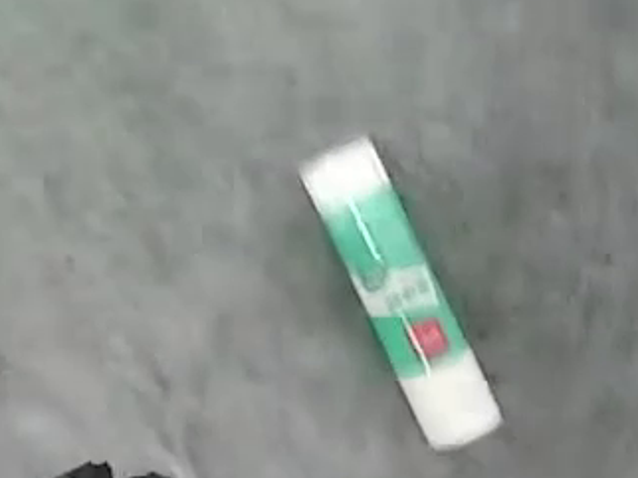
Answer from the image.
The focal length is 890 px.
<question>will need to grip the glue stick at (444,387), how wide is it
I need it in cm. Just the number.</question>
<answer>2.0</answer>
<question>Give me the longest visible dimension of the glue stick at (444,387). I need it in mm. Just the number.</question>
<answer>85</answer>
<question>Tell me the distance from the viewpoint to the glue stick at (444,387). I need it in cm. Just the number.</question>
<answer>23.1</answer>
